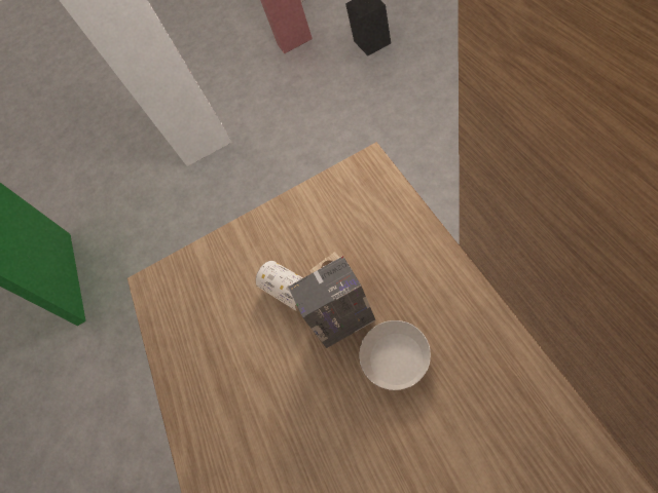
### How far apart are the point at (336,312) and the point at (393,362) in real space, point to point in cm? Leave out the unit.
15.6

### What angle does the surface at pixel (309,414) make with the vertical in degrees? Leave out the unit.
90

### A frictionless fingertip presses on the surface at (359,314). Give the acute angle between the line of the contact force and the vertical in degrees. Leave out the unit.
90

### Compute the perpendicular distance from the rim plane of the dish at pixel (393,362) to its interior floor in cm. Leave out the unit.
3.0

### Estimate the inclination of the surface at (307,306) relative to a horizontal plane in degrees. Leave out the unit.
1

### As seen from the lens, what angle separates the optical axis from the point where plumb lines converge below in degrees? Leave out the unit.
33

